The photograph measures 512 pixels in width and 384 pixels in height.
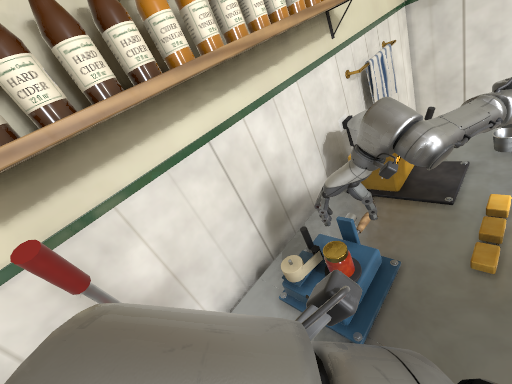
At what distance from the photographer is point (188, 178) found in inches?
26.95

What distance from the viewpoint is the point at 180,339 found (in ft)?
0.20

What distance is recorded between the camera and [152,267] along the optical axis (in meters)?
0.64

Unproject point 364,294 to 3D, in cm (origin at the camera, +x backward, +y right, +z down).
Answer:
(-63.6, 28.1, 26.5)

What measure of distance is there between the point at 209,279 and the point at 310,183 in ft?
1.87

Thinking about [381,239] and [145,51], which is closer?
[145,51]

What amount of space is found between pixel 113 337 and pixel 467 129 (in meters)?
0.55

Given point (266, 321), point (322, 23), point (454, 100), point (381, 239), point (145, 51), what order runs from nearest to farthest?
point (266, 321), point (145, 51), point (381, 239), point (322, 23), point (454, 100)

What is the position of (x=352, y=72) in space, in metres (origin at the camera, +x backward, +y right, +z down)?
(-1.135, 0.446, -0.552)

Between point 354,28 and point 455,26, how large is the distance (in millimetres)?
760

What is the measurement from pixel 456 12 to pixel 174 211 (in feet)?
6.13

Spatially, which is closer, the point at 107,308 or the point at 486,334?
the point at 107,308

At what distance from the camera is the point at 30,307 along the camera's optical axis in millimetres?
490

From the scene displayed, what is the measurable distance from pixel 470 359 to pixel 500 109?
47.9cm

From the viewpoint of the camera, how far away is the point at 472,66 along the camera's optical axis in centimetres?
148.1

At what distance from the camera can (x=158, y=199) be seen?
2.085 ft

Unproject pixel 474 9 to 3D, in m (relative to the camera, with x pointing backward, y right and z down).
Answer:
(-1.337, 1.189, -0.993)

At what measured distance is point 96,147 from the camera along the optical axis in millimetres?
535

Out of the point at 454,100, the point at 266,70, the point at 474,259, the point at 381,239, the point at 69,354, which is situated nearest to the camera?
the point at 69,354

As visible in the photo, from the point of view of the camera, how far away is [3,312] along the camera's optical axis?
0.47m

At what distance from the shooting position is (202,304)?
757mm

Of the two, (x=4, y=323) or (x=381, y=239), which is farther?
(x=381, y=239)

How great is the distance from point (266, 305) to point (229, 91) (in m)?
0.66
